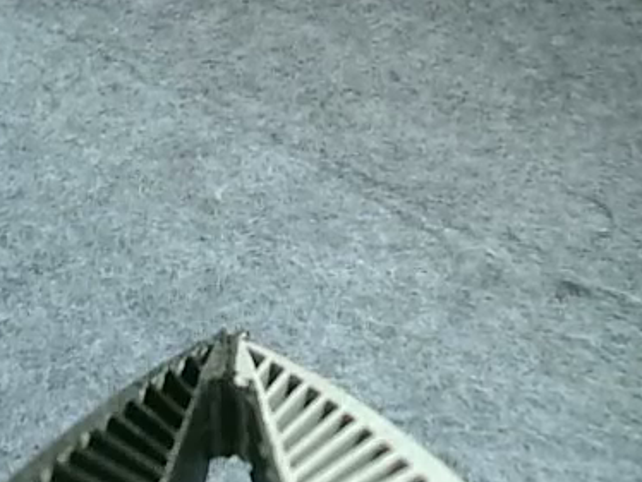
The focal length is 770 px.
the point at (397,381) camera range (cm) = 21.9
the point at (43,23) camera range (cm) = 30.6
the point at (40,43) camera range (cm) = 29.9
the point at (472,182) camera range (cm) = 26.0
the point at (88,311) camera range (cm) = 23.2
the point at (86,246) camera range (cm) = 24.5
